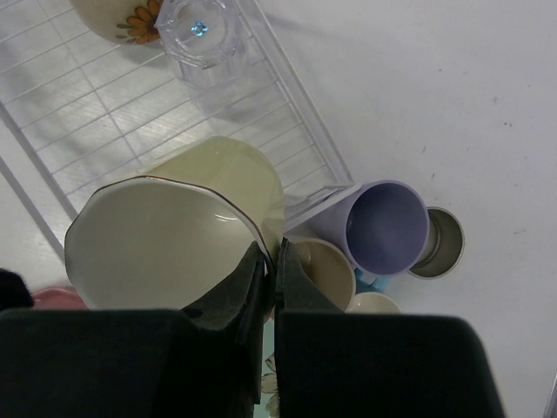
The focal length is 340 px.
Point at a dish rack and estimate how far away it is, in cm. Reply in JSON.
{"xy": [96, 108], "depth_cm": 38.7}
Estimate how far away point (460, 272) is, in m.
0.459
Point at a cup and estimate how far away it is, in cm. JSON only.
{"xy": [379, 225], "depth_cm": 37.1}
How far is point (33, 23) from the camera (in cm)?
37.3
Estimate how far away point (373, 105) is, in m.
0.430
